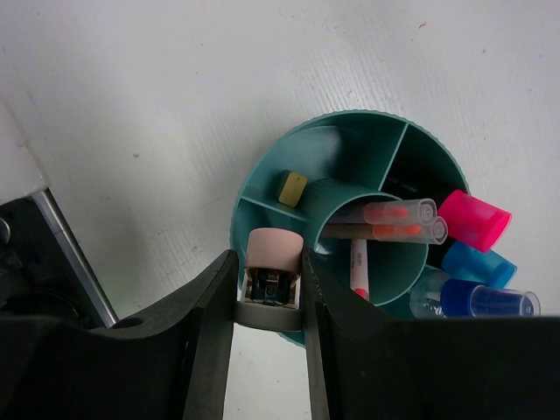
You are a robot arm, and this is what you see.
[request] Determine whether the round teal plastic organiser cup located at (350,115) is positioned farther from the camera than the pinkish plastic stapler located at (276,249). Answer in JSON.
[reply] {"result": true}
